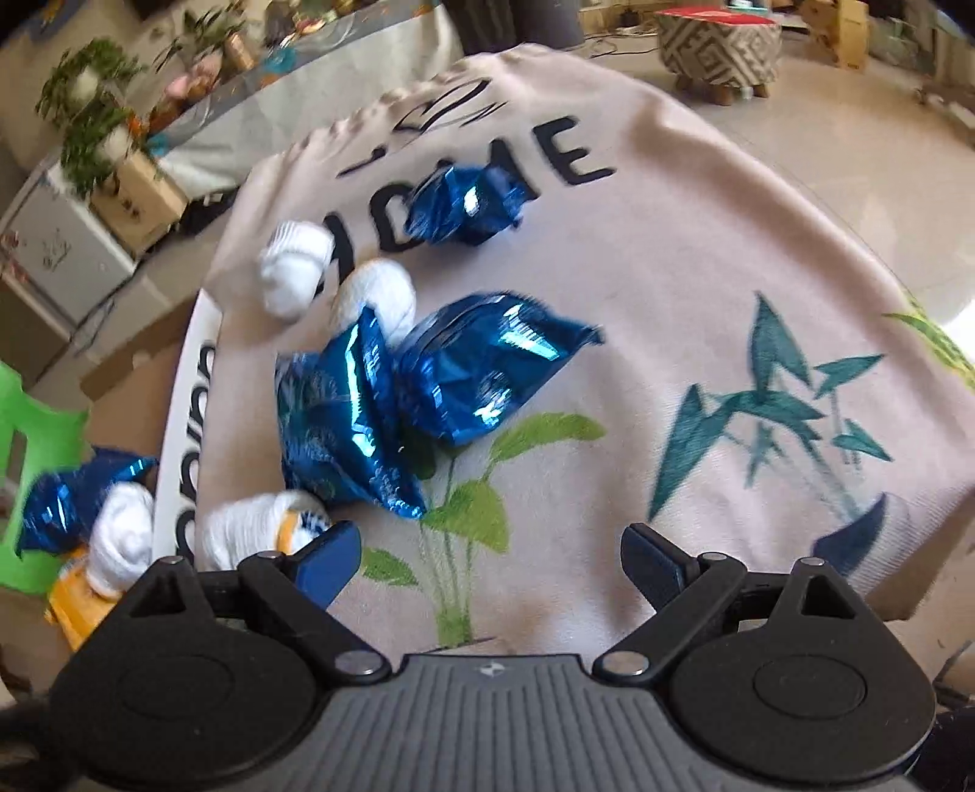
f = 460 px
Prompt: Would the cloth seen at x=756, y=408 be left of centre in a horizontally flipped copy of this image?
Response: yes

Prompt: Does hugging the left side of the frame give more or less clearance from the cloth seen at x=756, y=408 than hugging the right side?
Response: more

